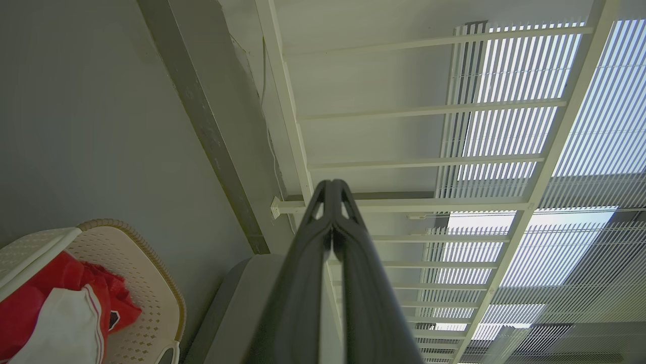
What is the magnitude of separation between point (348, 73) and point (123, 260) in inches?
33.11

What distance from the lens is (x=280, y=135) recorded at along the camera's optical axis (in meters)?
1.046

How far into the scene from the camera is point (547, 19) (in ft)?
2.319

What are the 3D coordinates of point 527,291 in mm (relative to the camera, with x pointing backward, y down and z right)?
(-1329, 671, 1178)

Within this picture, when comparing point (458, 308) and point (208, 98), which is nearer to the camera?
point (208, 98)

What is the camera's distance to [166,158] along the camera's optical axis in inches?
22.80

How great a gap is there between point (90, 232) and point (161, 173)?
0.267 metres

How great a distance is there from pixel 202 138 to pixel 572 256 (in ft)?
5.704

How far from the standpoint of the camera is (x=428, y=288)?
1203 millimetres

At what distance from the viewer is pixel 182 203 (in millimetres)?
624

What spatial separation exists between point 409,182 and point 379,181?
131 millimetres

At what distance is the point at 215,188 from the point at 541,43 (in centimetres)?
110.8

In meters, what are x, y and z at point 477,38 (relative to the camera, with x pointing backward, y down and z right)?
(-0.708, -0.403, 0.468)

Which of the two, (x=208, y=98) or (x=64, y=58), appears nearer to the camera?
(x=64, y=58)

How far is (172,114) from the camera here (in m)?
0.602

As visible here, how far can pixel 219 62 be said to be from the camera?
686 millimetres

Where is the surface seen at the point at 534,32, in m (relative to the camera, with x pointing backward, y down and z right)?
(-0.698, -0.426, 0.646)

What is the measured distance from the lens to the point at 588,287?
1260mm

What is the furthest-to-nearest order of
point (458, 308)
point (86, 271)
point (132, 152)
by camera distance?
1. point (458, 308)
2. point (132, 152)
3. point (86, 271)

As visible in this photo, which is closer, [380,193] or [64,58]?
[64,58]

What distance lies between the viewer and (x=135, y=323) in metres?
0.427

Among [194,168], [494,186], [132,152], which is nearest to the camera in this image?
[132,152]

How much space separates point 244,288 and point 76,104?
21.52 inches
